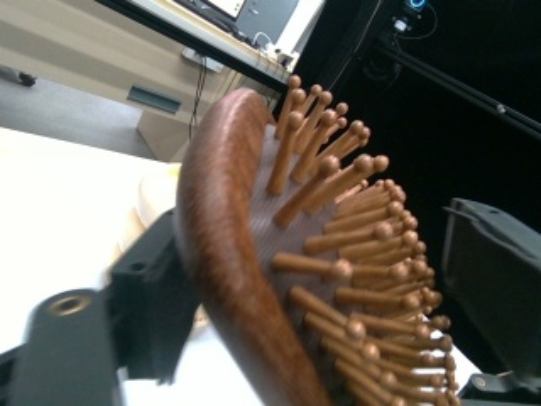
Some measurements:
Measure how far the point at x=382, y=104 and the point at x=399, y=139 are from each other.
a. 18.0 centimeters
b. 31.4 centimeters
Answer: a.
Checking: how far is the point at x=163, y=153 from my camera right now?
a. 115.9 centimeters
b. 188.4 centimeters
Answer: b.
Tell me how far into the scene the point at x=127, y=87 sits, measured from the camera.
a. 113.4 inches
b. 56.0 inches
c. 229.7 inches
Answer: b.
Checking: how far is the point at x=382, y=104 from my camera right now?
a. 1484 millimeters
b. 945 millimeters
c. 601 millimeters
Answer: a.
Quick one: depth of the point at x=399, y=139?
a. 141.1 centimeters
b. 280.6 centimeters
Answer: a.
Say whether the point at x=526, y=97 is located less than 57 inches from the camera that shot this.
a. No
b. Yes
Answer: b.
